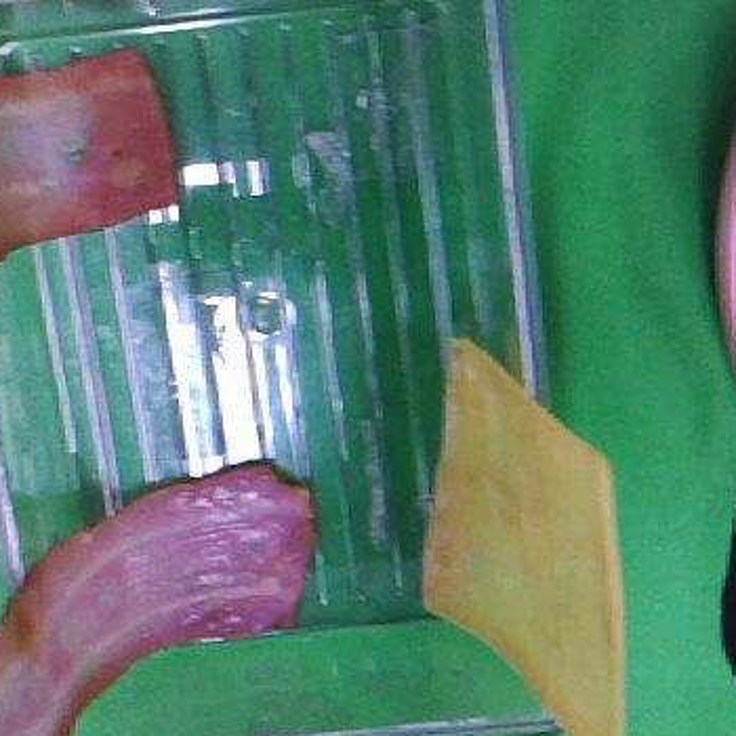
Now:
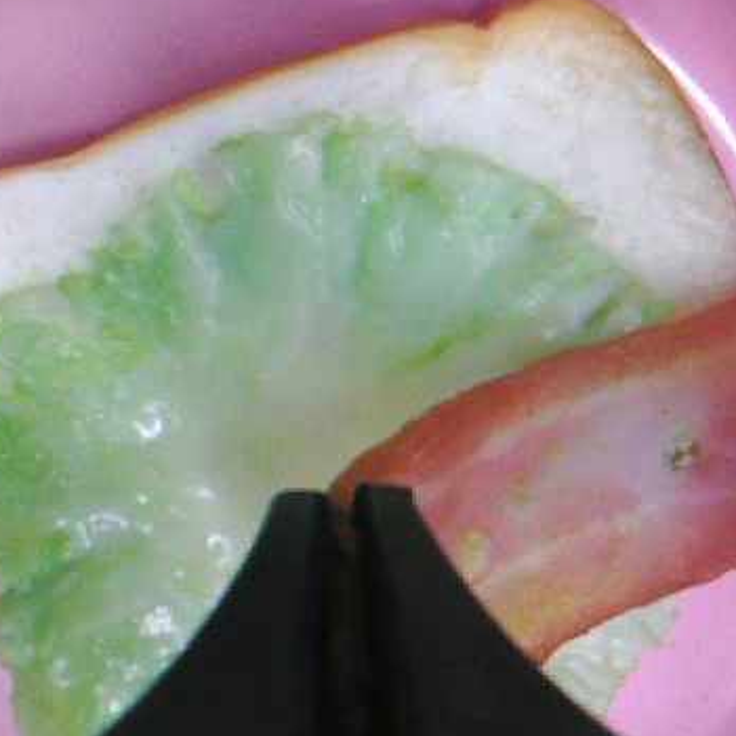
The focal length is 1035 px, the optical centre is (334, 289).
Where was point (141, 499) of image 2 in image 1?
out of view
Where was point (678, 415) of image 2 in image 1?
out of view
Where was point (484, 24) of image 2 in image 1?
out of view
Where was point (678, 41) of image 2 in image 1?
out of view
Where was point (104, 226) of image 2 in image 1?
out of view
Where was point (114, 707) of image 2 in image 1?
out of view
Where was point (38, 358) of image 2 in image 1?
out of view
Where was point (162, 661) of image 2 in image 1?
out of view
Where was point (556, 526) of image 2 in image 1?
out of view
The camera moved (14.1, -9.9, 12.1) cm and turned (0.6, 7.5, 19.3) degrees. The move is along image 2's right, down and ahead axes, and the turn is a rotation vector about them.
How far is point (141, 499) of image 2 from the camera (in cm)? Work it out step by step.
Match in image 1: out of view, so can't triangulate
Estimated depth ≈ 15.2 cm
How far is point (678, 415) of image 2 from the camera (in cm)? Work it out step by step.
Match in image 1: out of view, so can't triangulate
Estimated depth ≈ 15.8 cm
